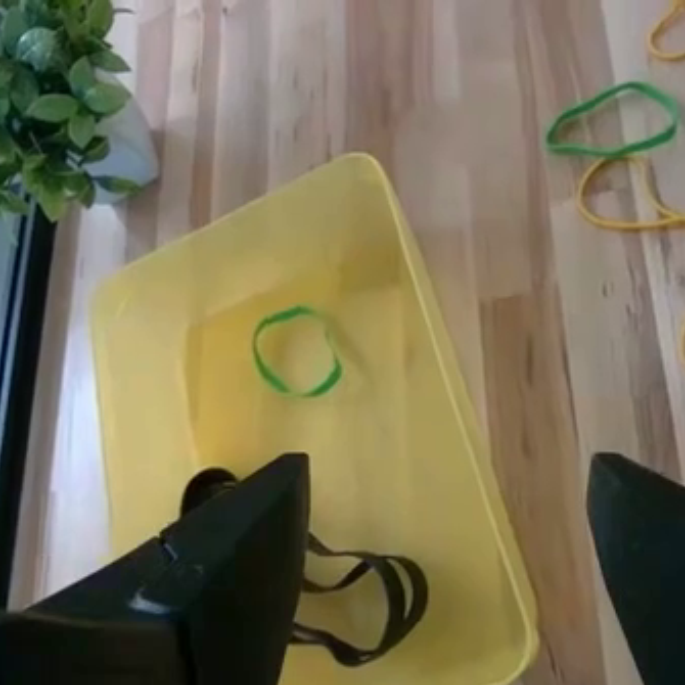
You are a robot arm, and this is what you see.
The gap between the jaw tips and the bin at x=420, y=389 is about 0.251 m.
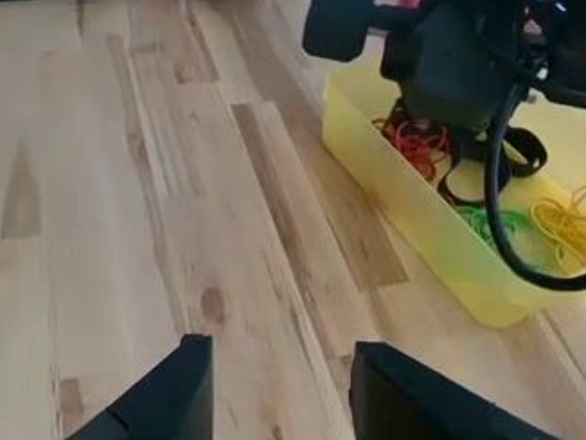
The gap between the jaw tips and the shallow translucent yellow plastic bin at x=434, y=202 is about 0.338 m.
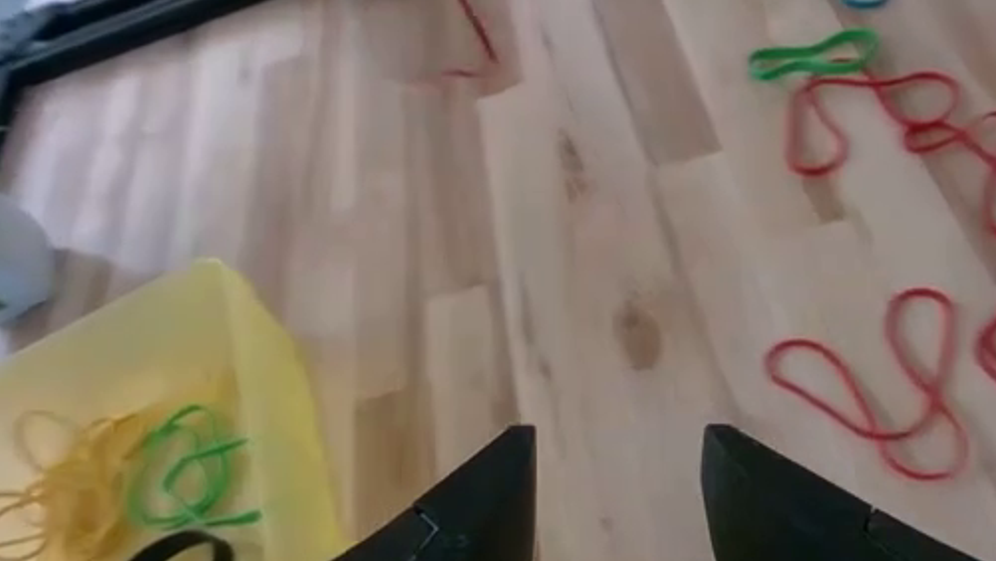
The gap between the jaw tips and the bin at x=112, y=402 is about 0.368 m.
